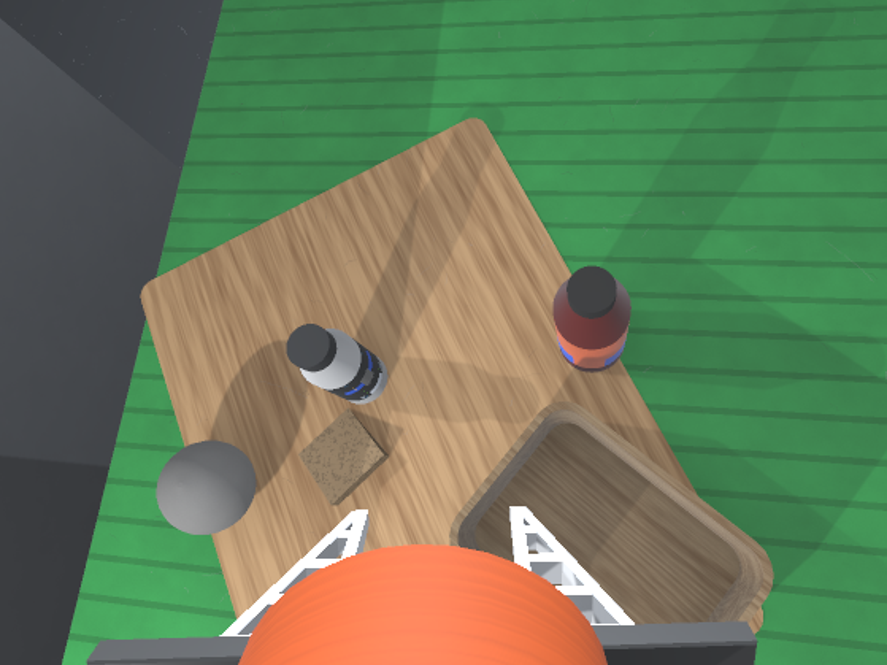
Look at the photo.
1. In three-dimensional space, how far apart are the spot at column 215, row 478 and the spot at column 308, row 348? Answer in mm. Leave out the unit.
125
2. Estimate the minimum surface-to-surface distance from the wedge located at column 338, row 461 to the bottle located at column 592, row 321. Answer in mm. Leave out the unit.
156
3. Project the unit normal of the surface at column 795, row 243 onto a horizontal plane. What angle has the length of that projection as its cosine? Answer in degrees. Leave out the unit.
90
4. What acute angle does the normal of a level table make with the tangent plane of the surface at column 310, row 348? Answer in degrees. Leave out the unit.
90
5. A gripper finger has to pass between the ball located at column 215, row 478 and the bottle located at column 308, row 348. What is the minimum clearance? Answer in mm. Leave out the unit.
80
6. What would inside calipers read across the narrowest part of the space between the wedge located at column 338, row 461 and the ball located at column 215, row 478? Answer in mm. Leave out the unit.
35
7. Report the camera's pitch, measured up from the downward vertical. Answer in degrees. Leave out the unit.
20
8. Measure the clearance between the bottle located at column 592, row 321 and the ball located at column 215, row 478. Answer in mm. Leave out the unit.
250
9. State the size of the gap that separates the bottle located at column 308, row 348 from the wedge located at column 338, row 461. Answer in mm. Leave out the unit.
5
